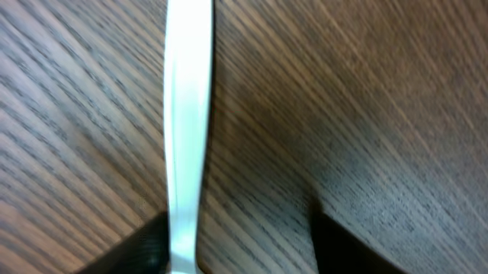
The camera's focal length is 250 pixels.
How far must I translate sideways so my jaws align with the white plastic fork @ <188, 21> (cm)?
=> Something like 1.5 centimetres to the left.
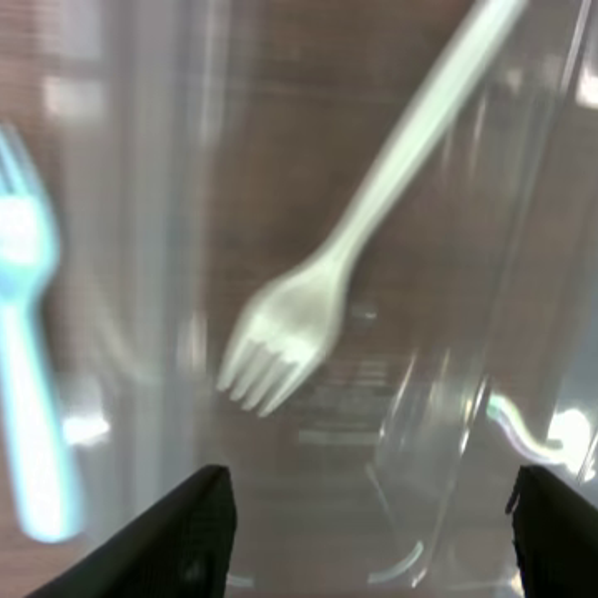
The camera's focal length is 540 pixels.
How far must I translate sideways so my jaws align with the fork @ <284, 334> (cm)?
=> Something like 3.4 centimetres to the left.
